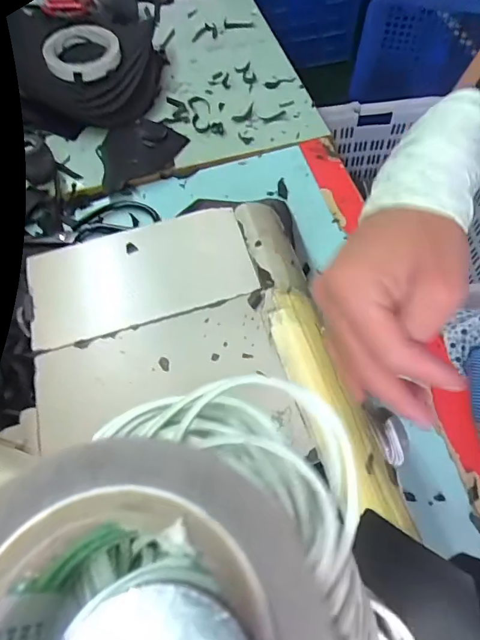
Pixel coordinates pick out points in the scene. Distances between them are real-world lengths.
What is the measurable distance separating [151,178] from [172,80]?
8.13 inches

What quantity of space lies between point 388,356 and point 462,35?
1514 mm

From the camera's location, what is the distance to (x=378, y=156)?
135.4 cm

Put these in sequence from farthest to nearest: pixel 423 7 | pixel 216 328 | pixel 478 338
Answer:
pixel 423 7 > pixel 478 338 > pixel 216 328

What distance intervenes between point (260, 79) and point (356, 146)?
0.75 meters

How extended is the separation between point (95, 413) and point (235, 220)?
18.7cm

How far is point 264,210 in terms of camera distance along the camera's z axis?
0.38 meters

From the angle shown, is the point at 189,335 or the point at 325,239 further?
the point at 325,239

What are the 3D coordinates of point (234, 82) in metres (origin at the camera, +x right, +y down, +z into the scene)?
(-0.009, -0.357, 0.666)

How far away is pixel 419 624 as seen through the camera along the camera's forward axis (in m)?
0.23

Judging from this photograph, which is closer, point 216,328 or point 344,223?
point 216,328

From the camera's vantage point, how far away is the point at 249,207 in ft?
1.23

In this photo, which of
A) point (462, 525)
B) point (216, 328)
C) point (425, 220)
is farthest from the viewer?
point (462, 525)

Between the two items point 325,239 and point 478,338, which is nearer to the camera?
point 478,338

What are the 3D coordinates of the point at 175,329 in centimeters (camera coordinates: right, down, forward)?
(-4.7, 0.7, 32.6)

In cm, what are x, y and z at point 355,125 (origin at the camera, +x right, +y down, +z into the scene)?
(32.8, -55.1, 125.9)

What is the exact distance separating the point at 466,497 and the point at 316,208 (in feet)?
1.16

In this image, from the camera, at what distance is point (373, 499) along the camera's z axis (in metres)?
0.27

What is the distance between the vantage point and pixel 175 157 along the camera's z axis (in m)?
0.60

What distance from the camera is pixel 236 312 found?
0.33 metres

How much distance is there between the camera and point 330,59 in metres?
1.71

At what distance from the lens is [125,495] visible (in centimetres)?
6.3

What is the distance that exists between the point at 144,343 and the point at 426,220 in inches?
8.00
